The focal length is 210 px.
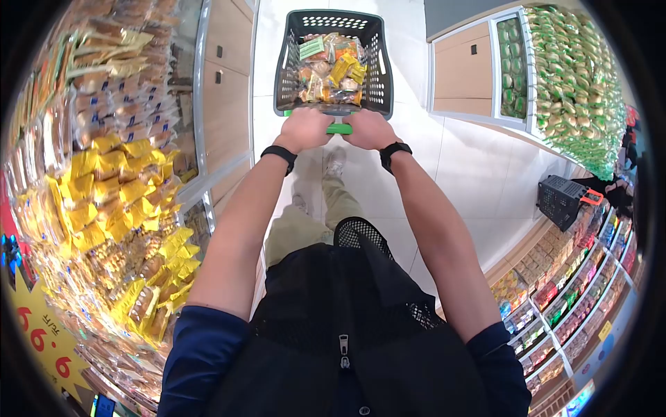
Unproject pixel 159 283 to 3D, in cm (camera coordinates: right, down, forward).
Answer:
(-41.2, 19.1, 38.4)

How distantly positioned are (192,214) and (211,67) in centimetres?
52.4

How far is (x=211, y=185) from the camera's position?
70.2 cm

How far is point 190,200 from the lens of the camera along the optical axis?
58.6 centimetres

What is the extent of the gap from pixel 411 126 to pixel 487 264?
1.555 m

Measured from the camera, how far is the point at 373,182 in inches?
45.46

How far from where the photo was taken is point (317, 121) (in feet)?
1.312

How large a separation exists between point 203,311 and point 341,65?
3.226 ft

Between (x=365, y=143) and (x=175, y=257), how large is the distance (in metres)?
0.554

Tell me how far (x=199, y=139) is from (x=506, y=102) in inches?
43.23

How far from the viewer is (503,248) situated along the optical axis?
1539mm

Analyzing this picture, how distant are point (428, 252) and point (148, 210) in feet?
1.763

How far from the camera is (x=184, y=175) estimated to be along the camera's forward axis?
55.1 centimetres

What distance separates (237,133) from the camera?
90.4 centimetres

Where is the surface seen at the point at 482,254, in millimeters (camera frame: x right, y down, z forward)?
(1433, 440, 1532)

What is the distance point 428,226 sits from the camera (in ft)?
0.944

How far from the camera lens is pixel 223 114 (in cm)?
75.7

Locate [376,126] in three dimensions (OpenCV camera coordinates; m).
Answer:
(0.104, -0.161, 0.403)
